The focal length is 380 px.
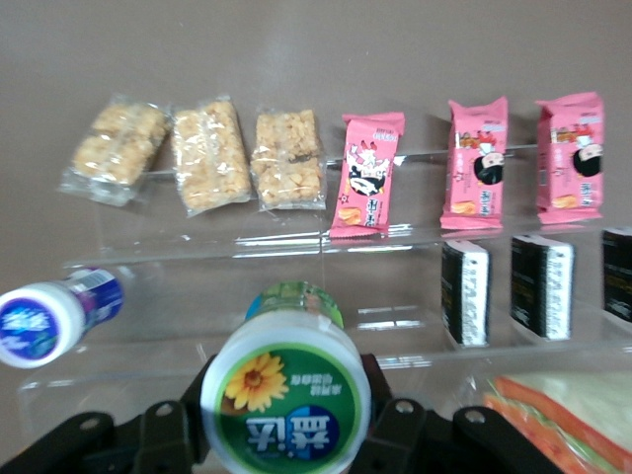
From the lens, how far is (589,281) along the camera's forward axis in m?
0.393

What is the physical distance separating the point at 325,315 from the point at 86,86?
41.1 centimetres

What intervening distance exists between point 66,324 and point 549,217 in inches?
16.52

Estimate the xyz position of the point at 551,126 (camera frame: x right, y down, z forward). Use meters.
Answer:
(0.214, -0.103, 0.350)

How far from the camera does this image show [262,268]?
0.424m

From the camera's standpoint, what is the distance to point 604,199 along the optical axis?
1.388 ft

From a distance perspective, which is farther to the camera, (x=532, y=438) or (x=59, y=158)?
(x=59, y=158)

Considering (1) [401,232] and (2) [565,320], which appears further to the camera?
(1) [401,232]

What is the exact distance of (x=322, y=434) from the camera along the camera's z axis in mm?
120

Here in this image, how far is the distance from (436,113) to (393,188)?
0.094m

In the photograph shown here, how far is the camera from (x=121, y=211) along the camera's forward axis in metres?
0.417

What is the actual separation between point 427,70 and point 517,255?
0.221 m

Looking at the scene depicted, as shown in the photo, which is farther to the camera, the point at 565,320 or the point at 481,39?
the point at 481,39

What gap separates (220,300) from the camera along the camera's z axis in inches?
16.80

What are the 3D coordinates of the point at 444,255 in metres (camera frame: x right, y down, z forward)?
(0.105, 0.015, 0.322)

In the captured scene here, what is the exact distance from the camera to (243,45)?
0.403 meters

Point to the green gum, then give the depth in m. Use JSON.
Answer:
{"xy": [285, 394], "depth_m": 0.118}

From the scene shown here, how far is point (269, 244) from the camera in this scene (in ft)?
1.383
